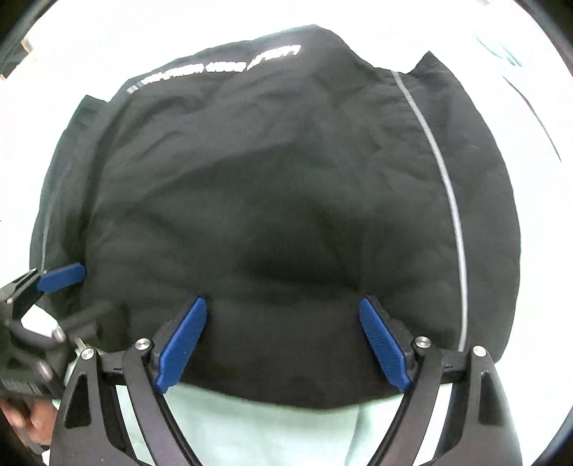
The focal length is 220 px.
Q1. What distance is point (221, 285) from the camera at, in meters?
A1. 0.123 meters or so.

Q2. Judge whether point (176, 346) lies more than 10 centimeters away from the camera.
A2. No.

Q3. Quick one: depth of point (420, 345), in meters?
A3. 0.062 meters, roughly.

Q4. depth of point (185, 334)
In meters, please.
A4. Close to 0.079 meters.

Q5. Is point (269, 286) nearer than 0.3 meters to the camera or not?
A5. Yes.

